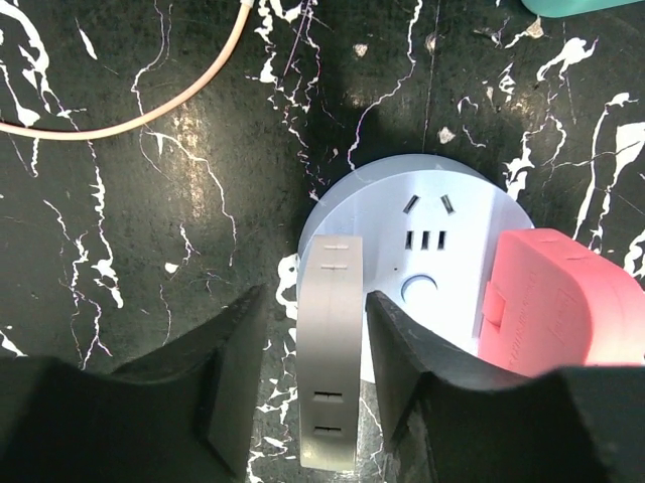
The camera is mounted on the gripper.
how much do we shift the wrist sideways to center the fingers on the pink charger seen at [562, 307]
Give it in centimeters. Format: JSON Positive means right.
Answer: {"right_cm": 6.8}
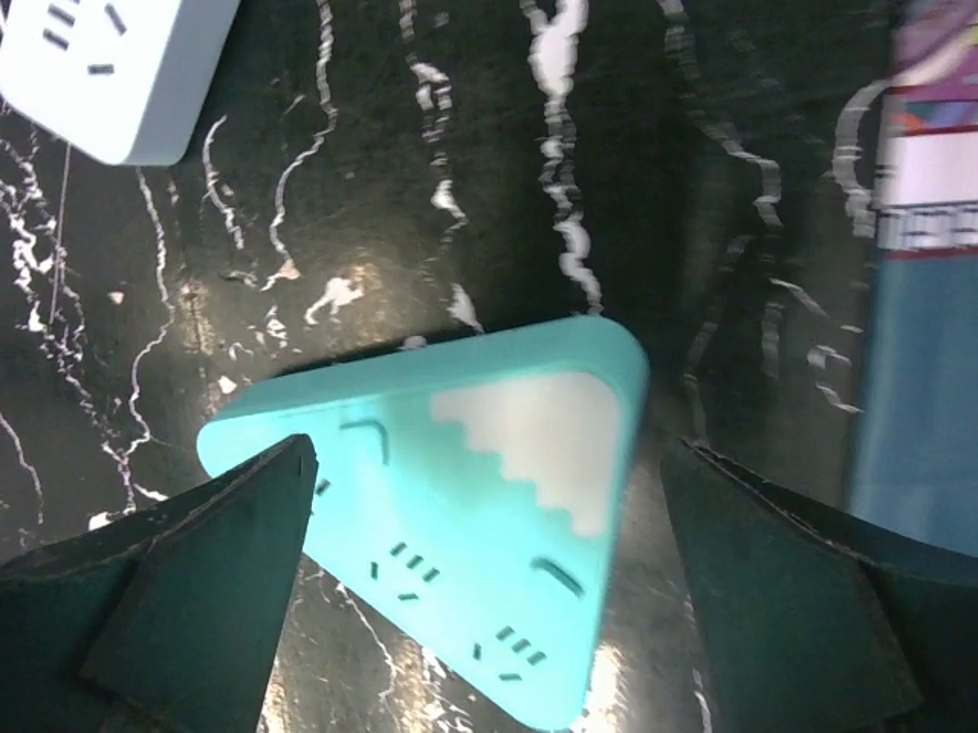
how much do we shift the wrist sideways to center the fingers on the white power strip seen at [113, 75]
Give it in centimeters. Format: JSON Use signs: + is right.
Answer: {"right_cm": -10.1}
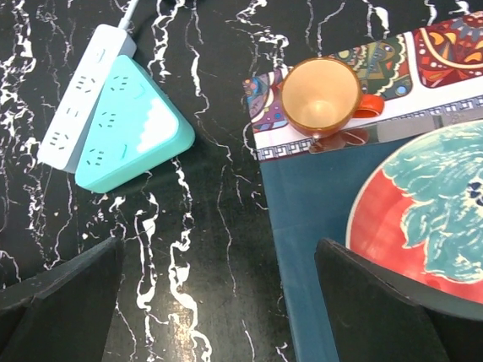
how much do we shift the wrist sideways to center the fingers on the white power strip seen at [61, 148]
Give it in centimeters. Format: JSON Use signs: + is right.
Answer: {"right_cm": -17.7}
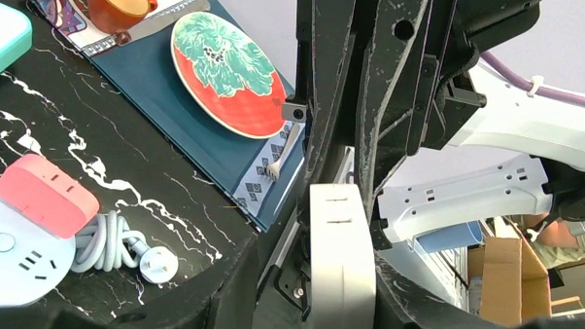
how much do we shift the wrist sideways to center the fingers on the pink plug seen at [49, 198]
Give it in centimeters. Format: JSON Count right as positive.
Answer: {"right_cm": -19.7}
